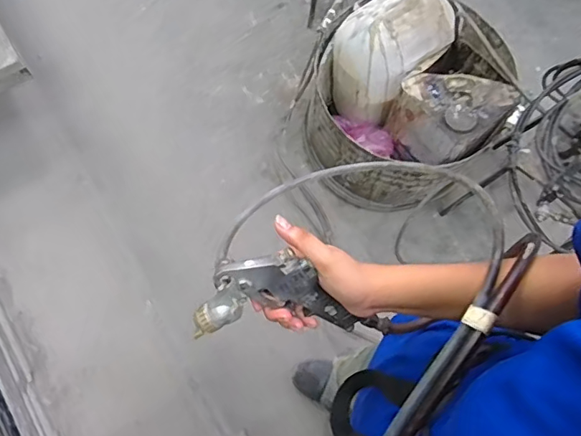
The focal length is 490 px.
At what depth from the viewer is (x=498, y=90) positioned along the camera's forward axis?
1.251 m

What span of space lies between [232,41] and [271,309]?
4.609 feet

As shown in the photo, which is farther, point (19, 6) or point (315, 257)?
point (19, 6)

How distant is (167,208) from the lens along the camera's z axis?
59.87 inches

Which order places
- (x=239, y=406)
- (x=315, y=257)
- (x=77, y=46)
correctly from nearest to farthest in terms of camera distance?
(x=315, y=257)
(x=239, y=406)
(x=77, y=46)

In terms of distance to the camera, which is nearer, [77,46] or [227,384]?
[227,384]

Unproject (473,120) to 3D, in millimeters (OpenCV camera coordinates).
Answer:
(456, -244, 1230)

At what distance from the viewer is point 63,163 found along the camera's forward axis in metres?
1.570

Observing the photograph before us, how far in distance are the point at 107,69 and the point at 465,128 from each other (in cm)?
117.0

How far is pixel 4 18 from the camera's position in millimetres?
1739

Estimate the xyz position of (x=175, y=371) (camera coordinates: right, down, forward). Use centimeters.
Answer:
(-32.3, 43.2, 138.8)

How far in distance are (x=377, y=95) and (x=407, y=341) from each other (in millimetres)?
895

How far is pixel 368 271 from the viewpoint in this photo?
1.499ft

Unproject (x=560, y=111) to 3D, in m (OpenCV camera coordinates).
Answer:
(0.616, -0.243, 1.127)

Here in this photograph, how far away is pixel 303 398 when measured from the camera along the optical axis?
1.358 metres

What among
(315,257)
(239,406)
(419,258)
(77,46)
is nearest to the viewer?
(315,257)

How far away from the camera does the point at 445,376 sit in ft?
1.339

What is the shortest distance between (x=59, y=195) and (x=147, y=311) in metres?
0.475

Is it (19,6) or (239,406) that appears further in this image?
(19,6)

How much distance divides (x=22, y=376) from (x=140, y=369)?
0.313 m

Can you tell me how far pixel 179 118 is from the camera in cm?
160.1

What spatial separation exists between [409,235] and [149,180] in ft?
2.681

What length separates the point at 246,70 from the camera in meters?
1.681
